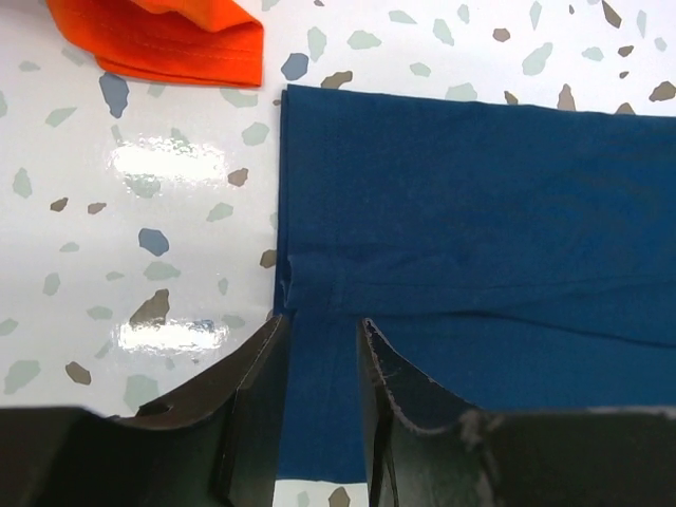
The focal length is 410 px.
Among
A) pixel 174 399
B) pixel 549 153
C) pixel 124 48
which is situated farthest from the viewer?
pixel 549 153

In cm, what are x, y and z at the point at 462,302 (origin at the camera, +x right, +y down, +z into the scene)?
(6.6, 2.6, 23.1)

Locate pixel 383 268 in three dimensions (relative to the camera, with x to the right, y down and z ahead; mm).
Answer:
(21, 6, 223)

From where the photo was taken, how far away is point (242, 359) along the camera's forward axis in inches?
3.97

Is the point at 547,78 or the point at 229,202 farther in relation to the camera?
the point at 547,78

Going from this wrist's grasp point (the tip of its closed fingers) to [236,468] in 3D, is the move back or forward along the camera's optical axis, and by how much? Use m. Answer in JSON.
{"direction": "back", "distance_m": 0.078}

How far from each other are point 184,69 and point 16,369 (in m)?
0.17

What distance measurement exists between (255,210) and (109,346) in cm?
9.9

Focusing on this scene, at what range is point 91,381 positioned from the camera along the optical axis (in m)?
0.20

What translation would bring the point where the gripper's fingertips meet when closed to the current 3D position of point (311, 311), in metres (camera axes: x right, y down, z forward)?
(-0.010, 0.004, 0.069)

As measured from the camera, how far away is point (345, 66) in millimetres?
214

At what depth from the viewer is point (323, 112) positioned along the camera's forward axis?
0.21m

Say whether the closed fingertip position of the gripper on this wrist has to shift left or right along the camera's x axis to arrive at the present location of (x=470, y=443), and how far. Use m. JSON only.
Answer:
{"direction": "right", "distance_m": 0.018}

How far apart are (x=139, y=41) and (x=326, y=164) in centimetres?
10.4

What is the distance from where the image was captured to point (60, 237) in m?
0.20

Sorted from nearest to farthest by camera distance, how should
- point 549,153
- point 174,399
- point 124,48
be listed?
point 174,399 < point 124,48 < point 549,153

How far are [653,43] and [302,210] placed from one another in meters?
0.23

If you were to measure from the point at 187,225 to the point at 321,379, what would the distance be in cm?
10.6

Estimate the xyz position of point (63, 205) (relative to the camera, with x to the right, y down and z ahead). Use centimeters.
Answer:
(-13.5, -2.5, 19.6)

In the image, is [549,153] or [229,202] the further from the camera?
[549,153]

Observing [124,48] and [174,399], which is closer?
[174,399]

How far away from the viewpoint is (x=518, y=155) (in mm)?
230

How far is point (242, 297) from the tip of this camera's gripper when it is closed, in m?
0.08

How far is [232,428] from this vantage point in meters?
0.07

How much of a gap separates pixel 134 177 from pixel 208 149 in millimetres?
38

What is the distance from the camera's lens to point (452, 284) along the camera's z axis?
230 mm

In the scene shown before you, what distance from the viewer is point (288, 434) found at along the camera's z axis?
21.8 cm
